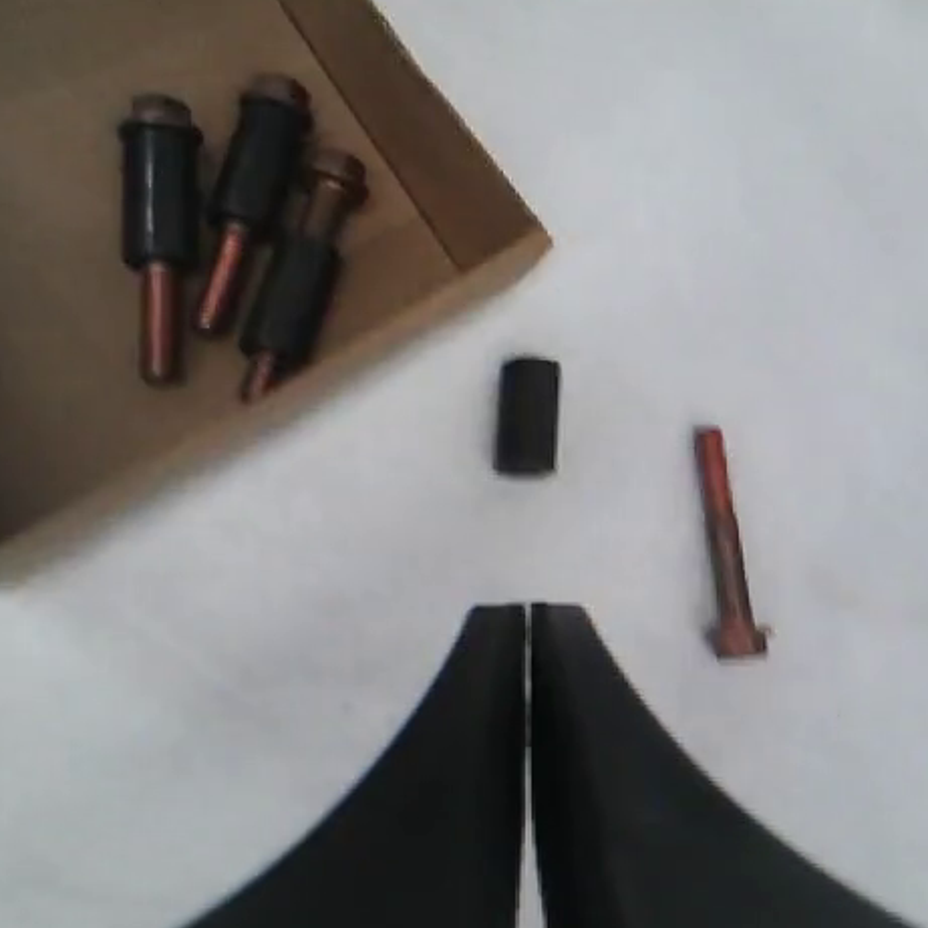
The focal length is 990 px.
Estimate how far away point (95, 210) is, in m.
0.264
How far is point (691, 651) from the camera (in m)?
0.309
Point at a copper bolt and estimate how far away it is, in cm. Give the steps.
Location: (737, 637)
Endpoints: (721, 433), (742, 656)
Span in the image = sqrt((742 - 721)^2 + (656 - 433)^2) = 224 px
Physical span ≈ 7.0 cm
Distance from the camera = focal length * physical span / span in the image = 990 * 7.0 / 224 = 30.9 cm
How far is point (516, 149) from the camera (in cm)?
31.9
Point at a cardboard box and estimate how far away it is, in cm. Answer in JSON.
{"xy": [7, 75], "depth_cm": 26.1}
